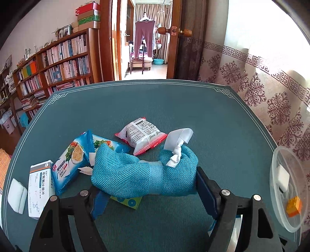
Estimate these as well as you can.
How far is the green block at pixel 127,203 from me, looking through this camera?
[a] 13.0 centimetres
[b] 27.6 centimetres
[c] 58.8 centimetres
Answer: a
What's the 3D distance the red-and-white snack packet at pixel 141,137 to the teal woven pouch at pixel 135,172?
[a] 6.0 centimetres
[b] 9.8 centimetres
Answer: b
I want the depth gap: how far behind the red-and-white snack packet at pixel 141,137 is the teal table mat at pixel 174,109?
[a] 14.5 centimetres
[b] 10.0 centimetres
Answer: b
